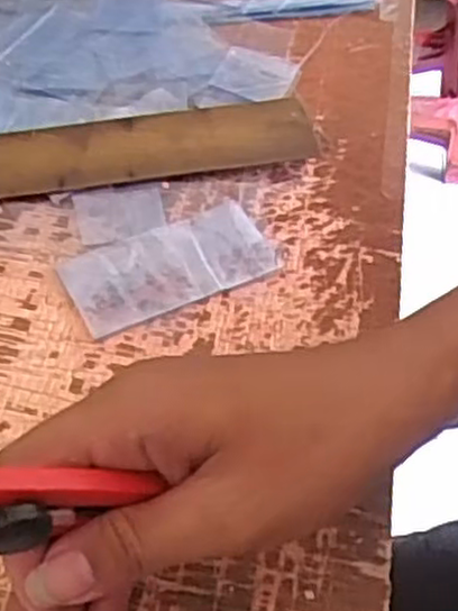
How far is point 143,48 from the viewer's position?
1.676 feet

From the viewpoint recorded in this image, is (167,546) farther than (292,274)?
No

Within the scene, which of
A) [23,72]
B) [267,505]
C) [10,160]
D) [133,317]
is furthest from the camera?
[23,72]

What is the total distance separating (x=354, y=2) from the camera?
0.574 m

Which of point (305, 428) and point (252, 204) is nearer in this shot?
point (305, 428)

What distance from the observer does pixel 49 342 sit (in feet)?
1.218

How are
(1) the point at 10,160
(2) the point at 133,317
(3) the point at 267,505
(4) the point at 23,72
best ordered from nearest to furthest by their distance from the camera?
1. (3) the point at 267,505
2. (2) the point at 133,317
3. (1) the point at 10,160
4. (4) the point at 23,72

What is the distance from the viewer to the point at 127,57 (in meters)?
0.505

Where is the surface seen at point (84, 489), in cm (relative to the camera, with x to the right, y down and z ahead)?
(-4.5, 5.7, 24.8)

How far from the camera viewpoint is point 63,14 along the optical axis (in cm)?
52.3

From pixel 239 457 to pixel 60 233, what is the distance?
210 mm

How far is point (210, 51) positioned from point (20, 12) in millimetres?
133

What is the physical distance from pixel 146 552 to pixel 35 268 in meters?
0.191

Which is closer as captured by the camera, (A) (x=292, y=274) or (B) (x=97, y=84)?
(A) (x=292, y=274)

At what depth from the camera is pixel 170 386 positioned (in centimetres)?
25.7

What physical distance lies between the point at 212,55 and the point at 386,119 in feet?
0.396

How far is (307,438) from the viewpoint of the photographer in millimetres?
252

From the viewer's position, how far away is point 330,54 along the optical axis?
1.764ft

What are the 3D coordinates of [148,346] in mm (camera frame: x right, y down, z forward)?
(-38, 19, 375)

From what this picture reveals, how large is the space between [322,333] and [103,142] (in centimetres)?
17.0

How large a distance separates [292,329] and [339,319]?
0.025m

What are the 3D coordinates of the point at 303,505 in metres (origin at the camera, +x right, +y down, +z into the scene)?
(0.023, 0.062, 0.251)

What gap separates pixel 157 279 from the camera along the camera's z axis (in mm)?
399
